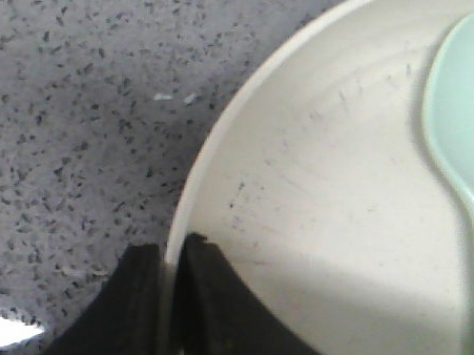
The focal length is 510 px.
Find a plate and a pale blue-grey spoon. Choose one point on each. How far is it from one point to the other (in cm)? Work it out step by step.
Plate: pixel (315, 187), depth ≈ 14.7 cm
Pale blue-grey spoon: pixel (466, 90), depth ≈ 14.9 cm
Gap across the image ≈ 5.1 cm
Depth gap = 14.9 − 14.7 = 0.2 cm
Total distance = √(gap across the image² + depth gap²) = √(5.1² + 0.2²) = 5.1 cm
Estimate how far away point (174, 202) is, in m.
0.15
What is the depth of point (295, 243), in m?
0.14
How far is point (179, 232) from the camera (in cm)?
13.8
